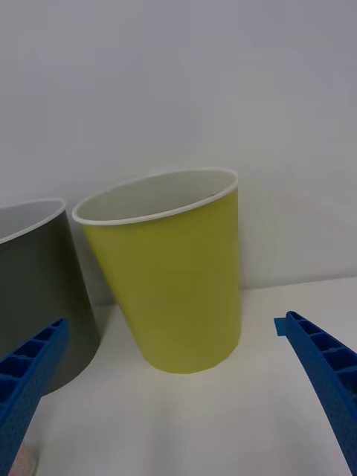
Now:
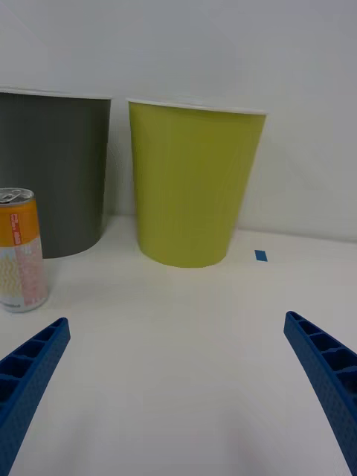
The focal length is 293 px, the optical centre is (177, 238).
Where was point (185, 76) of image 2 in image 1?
[146, 150]
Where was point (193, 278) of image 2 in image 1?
[204, 390]
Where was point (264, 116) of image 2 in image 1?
[234, 191]
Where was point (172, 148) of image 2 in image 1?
[136, 261]
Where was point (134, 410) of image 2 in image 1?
out of view
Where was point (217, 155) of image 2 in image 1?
[190, 256]
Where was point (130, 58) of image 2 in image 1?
[83, 148]
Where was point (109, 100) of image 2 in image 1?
[62, 213]
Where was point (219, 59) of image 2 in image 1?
[177, 122]
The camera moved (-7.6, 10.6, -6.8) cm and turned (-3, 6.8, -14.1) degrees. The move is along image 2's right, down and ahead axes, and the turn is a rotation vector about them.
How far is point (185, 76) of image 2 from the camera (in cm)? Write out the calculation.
In image 1: (146, 150)
Lens distortion: small
With the camera's turn undone = (146, 150) rotated by (3, -6.8, 14.1) degrees = (135, 122)
Shift in x = 135 - 185 = -50 px
Pixels from centre = 135 - 177 = -42 px
Depth = (focal length * move right - pixels from centre * move ahead) / shift = (293 * (-7.6) - (-42) * (-6.8)) / (-50) = (-2226.8 - 285.6) / (-50) = -2512.4 / (-50) = 50.2 cm
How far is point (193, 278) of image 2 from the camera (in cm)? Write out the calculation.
In image 1: (204, 390)
Lens distortion: small
With the camera's turn undone = (204, 390) rotated by (3, -6.8, 14.1) degrees = (134, 369)
Shift in y = 369 - 278 = 91 px
Pixels from centre = 369 - 238 = 131 px
Depth = (focal length * move down - pixels from centre * move ahead) / shift = (293 * 10.6 - 131 * (-6.8)) / 91 = (3105.8 - (-890.8)) / 91 = 3996.6 / 91 = 43.9 cm
